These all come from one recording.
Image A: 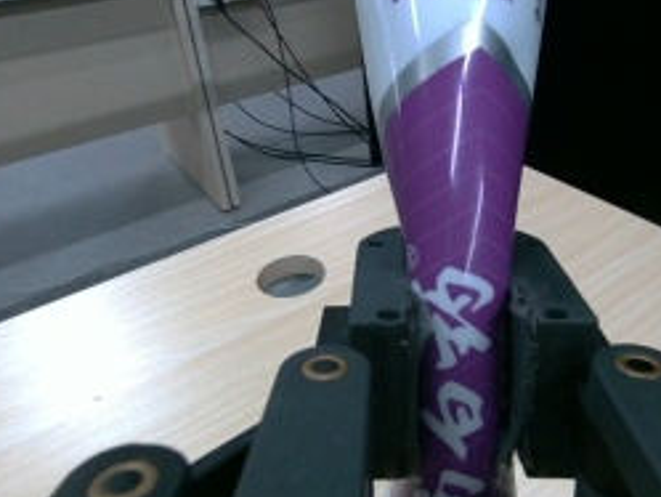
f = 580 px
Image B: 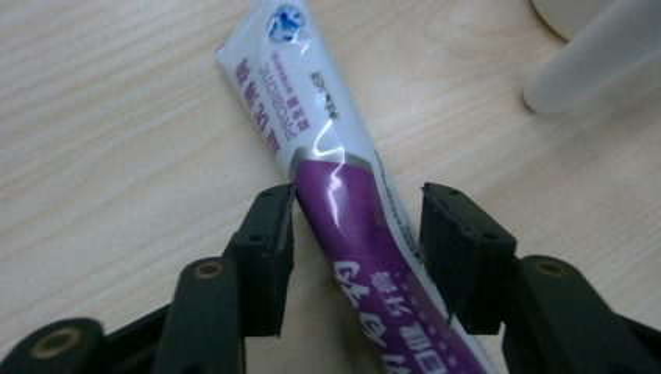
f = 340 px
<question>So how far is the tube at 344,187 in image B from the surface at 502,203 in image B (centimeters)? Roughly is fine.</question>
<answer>Approximately 8 centimeters</answer>
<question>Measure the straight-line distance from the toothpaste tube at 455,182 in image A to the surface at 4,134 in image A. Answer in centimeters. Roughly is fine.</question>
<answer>Approximately 147 centimeters</answer>
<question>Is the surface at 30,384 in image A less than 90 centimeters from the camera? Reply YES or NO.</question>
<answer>YES</answer>
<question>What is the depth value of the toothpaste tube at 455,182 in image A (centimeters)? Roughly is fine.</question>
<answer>Approximately 8 centimeters</answer>
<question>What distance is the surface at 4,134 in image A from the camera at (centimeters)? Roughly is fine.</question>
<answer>Approximately 134 centimeters</answer>
